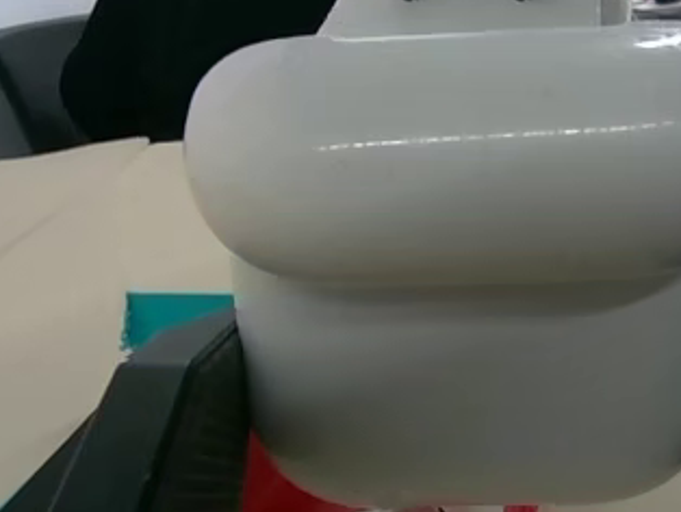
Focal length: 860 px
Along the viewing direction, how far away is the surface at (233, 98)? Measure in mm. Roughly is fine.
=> 81
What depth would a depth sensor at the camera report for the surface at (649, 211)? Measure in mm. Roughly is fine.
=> 71
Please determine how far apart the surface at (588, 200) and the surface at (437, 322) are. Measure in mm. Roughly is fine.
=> 19
